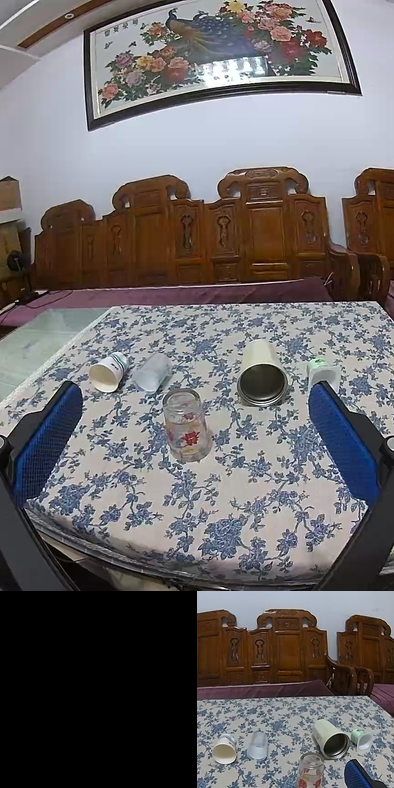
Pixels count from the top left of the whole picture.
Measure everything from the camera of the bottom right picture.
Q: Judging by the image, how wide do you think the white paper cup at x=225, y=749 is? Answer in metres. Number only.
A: 0.070
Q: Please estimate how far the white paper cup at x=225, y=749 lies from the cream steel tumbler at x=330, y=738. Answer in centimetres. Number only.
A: 31.4
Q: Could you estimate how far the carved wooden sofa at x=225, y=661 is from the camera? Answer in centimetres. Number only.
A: 157.2
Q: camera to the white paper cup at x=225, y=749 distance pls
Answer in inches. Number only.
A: 20.4
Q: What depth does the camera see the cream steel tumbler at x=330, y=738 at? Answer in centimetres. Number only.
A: 54.2
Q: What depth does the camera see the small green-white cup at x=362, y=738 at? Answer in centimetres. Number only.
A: 55.1
